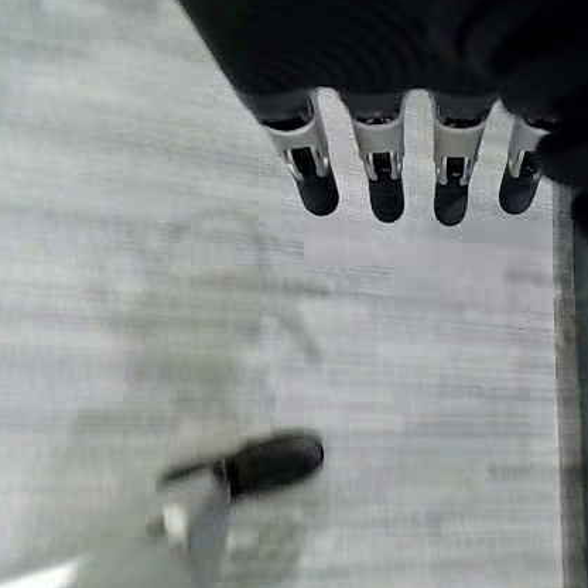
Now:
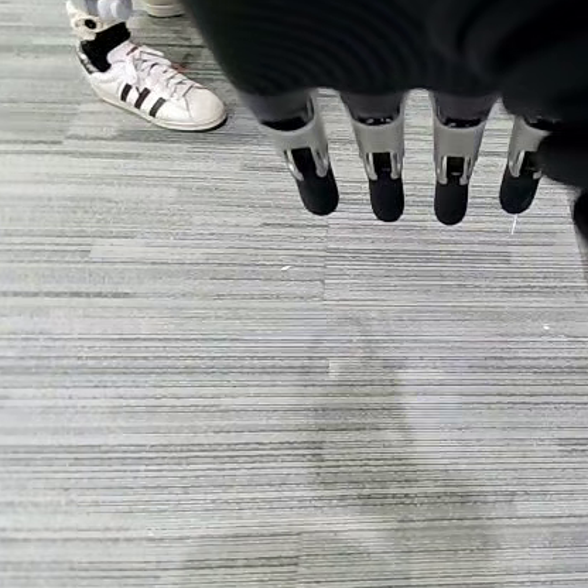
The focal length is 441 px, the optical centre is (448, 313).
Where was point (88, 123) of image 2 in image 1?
out of view
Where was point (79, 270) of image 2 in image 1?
[38, 25]
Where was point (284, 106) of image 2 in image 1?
on the gripper
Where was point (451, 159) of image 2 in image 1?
on the gripper
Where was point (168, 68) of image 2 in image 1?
out of view
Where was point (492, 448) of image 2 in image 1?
[456, 269]
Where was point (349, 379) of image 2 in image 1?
hidden
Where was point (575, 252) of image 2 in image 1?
hidden
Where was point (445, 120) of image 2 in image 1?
on the gripper
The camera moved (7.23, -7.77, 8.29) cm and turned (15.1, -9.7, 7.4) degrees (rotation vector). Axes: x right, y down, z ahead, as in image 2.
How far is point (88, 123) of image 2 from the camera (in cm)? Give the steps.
Same point in image 1: out of view, so can't triangulate
Estimated depth ≈ 76.8 cm
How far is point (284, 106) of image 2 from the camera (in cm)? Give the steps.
Same point in image 1: it moves with the camera, so can't triangulate
Estimated depth ≈ 9.7 cm
